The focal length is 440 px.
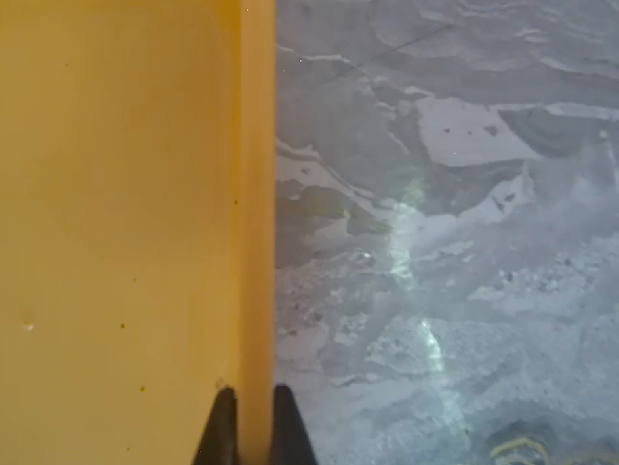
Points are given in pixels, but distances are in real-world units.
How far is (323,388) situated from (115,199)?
0.086m

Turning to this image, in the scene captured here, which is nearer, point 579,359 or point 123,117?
point 123,117

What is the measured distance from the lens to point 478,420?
15.5cm

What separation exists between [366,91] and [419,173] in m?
0.029

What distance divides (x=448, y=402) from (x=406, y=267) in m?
0.041

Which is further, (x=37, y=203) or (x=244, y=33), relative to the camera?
(x=37, y=203)

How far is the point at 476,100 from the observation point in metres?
0.141

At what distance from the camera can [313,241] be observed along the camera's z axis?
0.144 metres

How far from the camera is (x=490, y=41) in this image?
0.457 feet

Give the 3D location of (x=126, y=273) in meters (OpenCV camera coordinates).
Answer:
(-0.057, 0.011, 0.134)

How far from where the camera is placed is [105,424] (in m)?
0.141

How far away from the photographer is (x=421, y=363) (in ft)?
0.497

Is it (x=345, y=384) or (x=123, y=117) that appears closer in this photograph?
(x=123, y=117)

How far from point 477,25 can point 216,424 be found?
12.8 cm

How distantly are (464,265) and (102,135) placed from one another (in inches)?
4.65

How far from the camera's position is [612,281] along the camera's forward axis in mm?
151

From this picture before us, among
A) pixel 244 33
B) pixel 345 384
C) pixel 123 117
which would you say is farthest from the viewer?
pixel 345 384

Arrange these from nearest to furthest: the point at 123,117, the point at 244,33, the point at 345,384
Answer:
the point at 244,33 < the point at 123,117 < the point at 345,384

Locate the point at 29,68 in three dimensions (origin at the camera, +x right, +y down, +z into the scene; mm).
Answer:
(-86, -47, 121)

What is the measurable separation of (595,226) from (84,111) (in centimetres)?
16.0

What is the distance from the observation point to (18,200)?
12.8 cm

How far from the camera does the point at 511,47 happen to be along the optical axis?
0.140 m

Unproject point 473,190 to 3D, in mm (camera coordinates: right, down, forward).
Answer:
(50, -13, 145)
